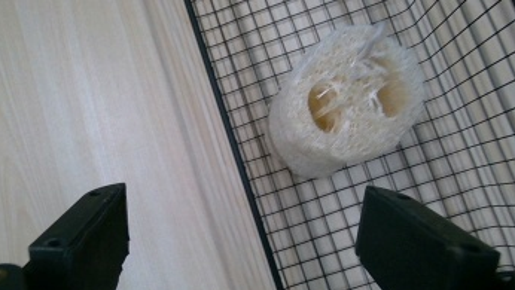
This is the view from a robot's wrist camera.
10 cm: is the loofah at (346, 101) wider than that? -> No
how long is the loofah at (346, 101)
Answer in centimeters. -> 9.0
